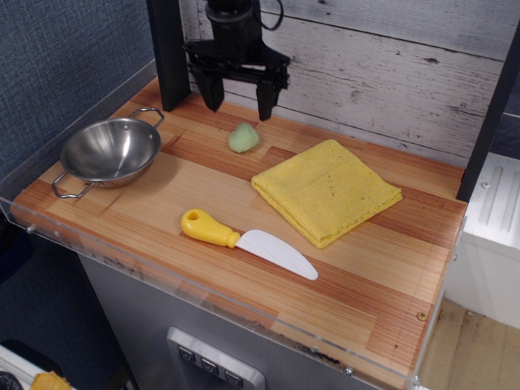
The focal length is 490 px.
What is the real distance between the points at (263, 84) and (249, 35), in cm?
4.4
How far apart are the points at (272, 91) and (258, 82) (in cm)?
1.5
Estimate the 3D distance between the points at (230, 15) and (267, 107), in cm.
9.6
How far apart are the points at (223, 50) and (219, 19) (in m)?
0.036
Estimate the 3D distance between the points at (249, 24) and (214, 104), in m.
0.099
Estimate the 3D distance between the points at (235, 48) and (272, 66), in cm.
3.6
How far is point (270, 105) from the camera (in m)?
0.464
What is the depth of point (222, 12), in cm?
40.3
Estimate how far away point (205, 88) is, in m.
0.475
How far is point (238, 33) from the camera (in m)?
0.414
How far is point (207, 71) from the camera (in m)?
0.463
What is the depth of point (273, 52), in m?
0.444
